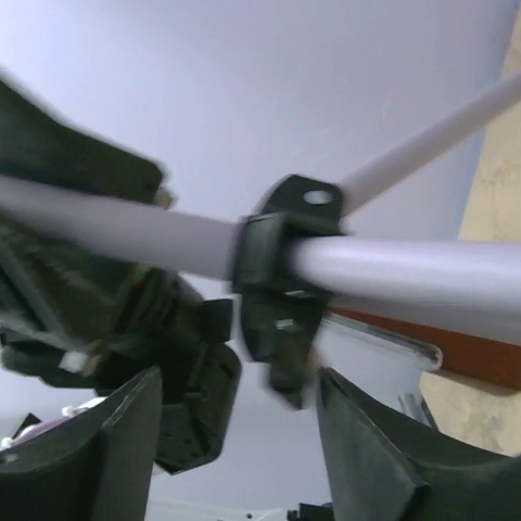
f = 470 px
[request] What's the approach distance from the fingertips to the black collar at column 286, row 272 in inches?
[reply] 0.2
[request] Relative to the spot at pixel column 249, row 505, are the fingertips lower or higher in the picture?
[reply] higher
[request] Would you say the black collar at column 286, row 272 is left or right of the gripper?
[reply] right
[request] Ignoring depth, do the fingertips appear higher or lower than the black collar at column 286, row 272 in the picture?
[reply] lower
